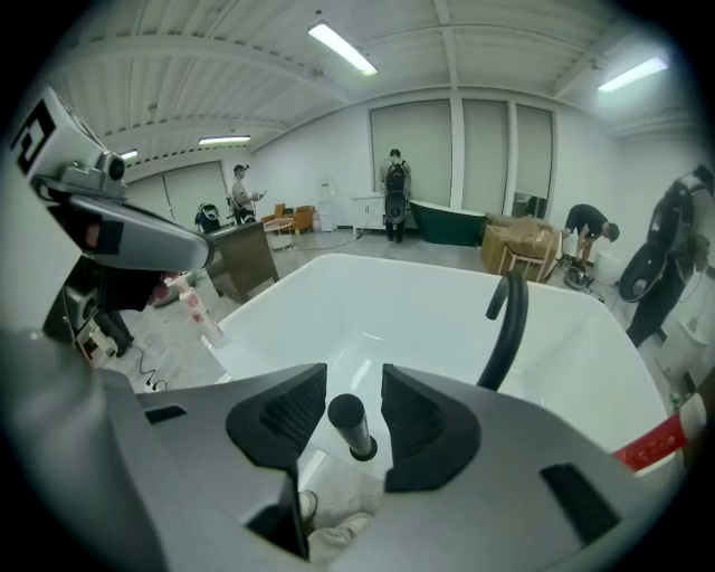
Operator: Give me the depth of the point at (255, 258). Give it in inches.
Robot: Depth: 58.5 inches.
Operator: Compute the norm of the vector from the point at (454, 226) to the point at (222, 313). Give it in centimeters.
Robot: Somewhere around 340.5 centimeters.
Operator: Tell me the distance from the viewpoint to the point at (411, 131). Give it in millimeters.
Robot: Roughly 2457 millimeters.
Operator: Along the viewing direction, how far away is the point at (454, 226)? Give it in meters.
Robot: Around 2.408 meters.
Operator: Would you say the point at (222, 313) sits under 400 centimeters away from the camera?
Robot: yes
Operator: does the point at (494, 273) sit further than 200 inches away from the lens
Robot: no
